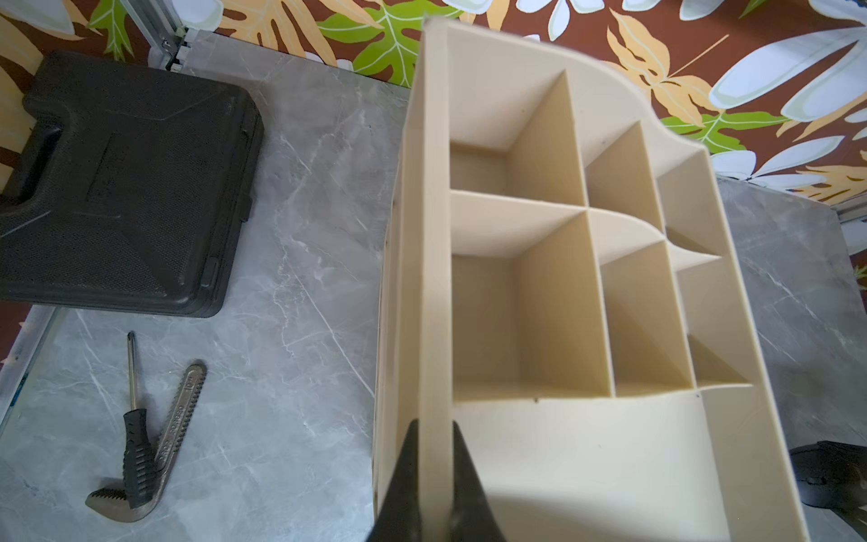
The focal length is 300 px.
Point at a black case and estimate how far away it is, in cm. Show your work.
Pixel: (124, 200)
Endpoints: (104, 308), (152, 69)
Size in pixels = sqrt((152 - 104)^2 + (308 - 69)^2) = 244 px
Real size: about 22.8 cm
Depth = focal length * real size / size in pixels = 300 * 22.8 / 244 = 28.0 cm
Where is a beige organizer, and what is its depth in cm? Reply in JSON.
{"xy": [531, 207], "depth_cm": 12.0}
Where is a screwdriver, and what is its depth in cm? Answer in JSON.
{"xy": [140, 464], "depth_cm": 26.1}
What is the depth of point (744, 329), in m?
0.148
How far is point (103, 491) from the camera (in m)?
0.265
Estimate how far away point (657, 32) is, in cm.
36.4
